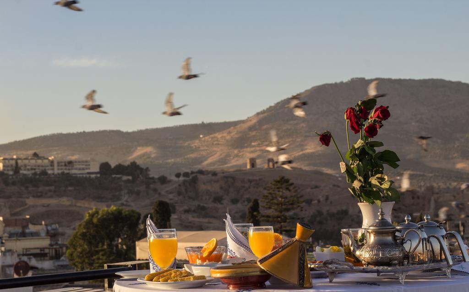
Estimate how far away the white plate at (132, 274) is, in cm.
307.0
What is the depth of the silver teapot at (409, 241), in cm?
276.0
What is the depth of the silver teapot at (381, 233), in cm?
271.5
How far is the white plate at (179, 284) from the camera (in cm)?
253.7
